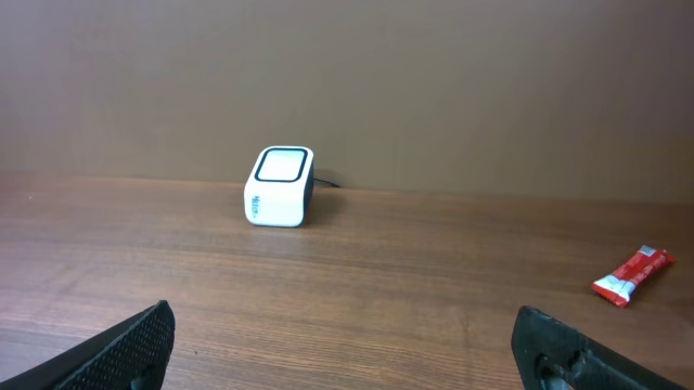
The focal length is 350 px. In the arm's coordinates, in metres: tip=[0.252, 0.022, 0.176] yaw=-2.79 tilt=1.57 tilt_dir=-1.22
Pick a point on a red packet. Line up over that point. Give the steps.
Red packet: at (633, 275)
Spot straight below the gripper: below the picture
Offset right in the picture: about 0.322 m
Offset up in the picture: about 0.246 m
Picture right, in the arm's axes = (cos(yaw), sin(yaw)) = (cos(-2.79), sin(-2.79)) = (-0.939, -0.344)
Picture up, in the arm's axes = (-sin(yaw), cos(yaw)) = (0.344, -0.939)
Move = offset right * picture right + offset up * picture up = 0.322 * (-0.939, -0.344) + 0.246 * (0.344, -0.939) = (-0.218, -0.342) m
Goal = tip + move = (0.252, 0.022) + (-0.218, -0.342) = (0.034, -0.320) m
Distance to move = sqrt((-0.218)^2 + (-0.342)^2) = 0.406 m
Lined up before the move (within 0.02 m)? 0.406 >= 0.02, so no
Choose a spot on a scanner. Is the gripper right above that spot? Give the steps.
Scanner: at (280, 187)
Spot straight below the gripper: below the picture
Offset right in the picture: about -0.093 m
Offset up in the picture: about 0.391 m
Picture right, in the arm's axes = (cos(yaw), sin(yaw)) = (cos(-2.79), sin(-2.79)) = (-0.939, -0.344)
Picture up, in the arm's axes = (-sin(yaw), cos(yaw)) = (0.344, -0.939)
Move = offset right * picture right + offset up * picture up = -0.093 * (-0.939, -0.344) + 0.391 * (0.344, -0.939) = (0.222, -0.335) m
Goal = tip + move = (0.252, 0.022) + (0.222, -0.335) = (0.474, -0.313) m
Distance to move = sqrt(0.222^2 + (-0.335)^2) = 0.402 m
Lined up (within 0.02 m)? 0.402 >= 0.02, so no
